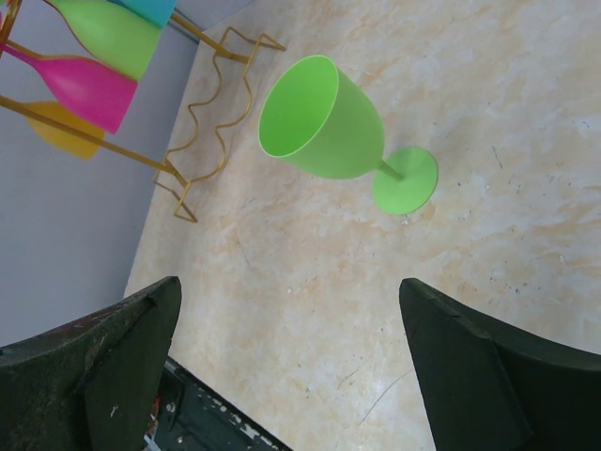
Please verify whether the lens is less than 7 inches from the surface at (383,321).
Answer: No.
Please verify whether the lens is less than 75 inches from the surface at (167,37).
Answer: Yes.
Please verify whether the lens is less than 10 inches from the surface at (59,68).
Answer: No.
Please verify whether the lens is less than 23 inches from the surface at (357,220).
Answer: Yes.
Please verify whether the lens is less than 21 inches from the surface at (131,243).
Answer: No.
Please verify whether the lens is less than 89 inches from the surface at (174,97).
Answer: Yes.
